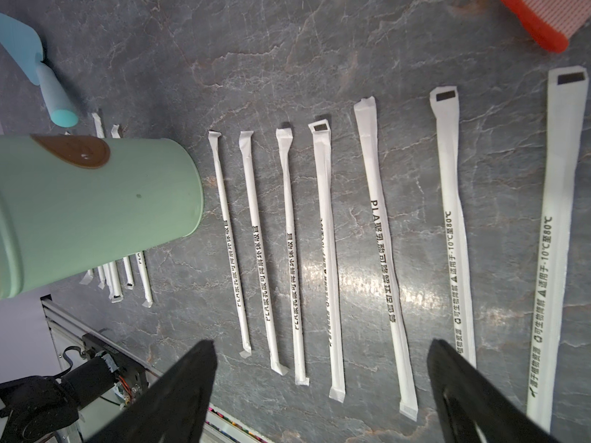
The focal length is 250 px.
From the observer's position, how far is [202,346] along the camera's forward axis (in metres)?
0.095

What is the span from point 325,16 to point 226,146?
13.1 centimetres

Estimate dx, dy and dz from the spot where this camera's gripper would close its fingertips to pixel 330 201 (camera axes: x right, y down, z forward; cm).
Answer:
(1.8, -6.4, 10.0)

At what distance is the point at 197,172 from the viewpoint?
0.891 feet

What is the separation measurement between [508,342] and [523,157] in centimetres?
11.1

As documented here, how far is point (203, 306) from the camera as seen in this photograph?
12.62 inches

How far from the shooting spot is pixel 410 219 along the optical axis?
6.58 inches

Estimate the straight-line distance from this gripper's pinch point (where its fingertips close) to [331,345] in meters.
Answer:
0.141

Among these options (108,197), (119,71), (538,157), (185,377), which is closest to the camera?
(185,377)

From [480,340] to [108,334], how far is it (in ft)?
1.951

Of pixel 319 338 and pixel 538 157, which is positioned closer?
pixel 538 157

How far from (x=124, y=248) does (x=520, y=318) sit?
0.304 m

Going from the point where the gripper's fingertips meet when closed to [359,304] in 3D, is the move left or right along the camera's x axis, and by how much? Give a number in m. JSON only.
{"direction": "right", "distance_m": 0.045}

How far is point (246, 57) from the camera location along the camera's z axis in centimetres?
20.8

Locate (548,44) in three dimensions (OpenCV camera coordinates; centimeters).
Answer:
(12.4, -8.1, 10.8)

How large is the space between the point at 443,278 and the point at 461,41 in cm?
13.7

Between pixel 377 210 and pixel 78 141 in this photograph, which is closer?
pixel 377 210

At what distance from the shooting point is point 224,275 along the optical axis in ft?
0.942

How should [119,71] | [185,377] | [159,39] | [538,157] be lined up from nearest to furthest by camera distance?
[185,377]
[538,157]
[159,39]
[119,71]

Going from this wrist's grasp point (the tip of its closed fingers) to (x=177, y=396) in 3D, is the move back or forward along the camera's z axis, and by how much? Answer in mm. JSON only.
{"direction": "back", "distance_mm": 17}

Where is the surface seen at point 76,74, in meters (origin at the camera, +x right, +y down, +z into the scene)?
(-0.285, -0.180, 0.351)

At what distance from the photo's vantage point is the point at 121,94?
1.014ft

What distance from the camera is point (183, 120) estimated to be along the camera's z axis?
0.867ft

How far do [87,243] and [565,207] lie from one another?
30.9cm

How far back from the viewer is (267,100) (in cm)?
20.6

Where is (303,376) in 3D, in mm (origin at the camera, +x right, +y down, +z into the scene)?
(10, 144, 252)

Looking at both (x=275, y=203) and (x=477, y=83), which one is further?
(x=275, y=203)
